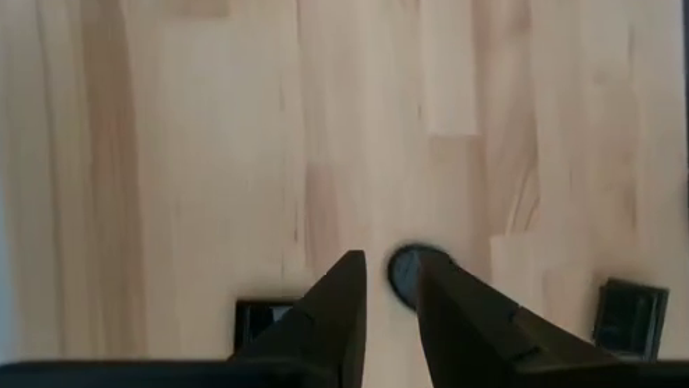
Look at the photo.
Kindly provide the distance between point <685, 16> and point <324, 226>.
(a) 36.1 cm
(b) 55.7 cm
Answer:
a
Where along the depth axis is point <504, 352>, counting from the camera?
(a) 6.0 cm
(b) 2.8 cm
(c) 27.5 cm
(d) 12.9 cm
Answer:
a
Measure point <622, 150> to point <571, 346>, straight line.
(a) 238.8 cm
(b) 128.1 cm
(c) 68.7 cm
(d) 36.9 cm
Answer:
d
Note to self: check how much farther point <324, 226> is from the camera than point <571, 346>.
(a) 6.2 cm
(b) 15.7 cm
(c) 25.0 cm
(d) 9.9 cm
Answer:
c
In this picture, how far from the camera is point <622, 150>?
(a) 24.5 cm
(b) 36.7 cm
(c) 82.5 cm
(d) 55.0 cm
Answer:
b
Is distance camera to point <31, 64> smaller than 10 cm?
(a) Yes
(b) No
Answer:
b
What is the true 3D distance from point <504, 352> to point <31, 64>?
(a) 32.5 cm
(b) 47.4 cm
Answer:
a
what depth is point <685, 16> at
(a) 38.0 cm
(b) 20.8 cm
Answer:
a
